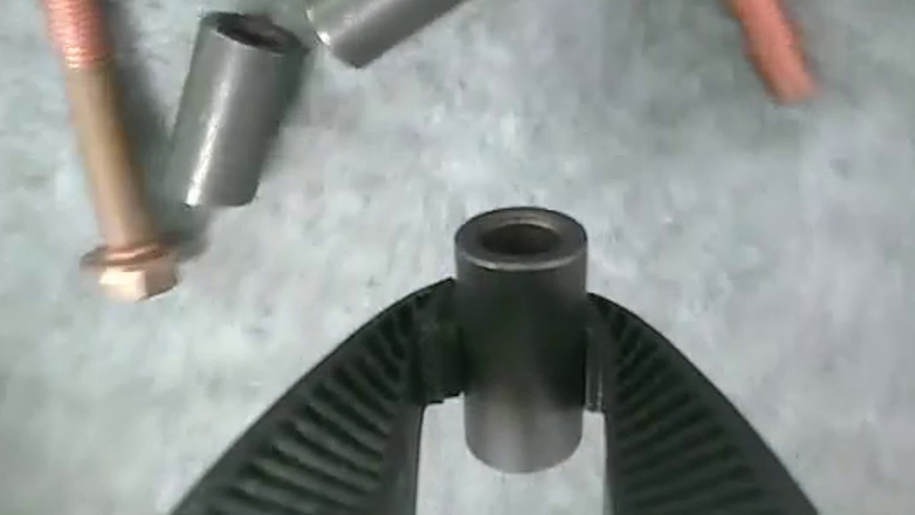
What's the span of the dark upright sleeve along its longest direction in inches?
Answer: 1.7
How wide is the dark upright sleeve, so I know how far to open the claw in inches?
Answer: 0.7
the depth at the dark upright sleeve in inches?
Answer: 4.4
